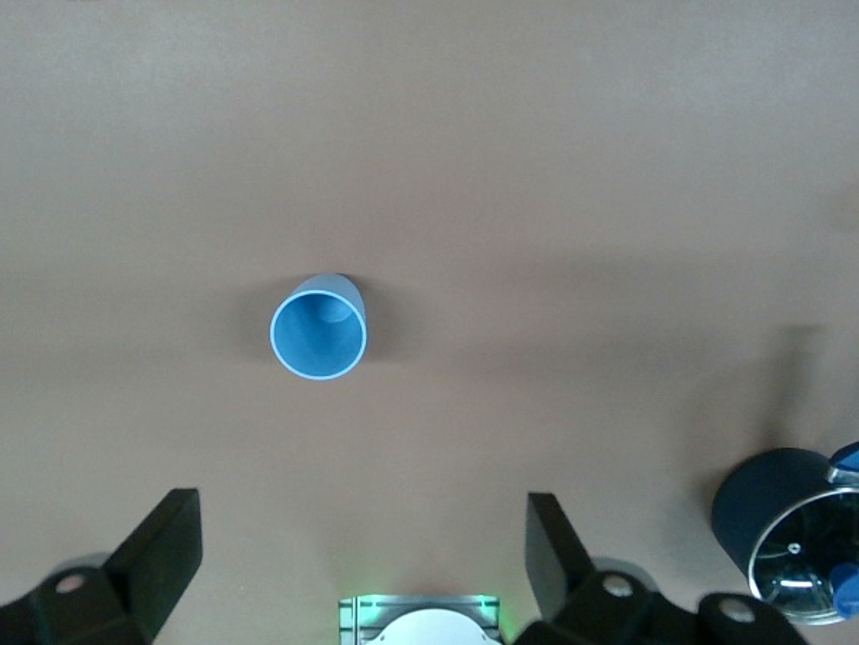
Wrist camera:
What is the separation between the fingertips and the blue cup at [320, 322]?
388 mm.
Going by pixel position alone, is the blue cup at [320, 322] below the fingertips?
No.
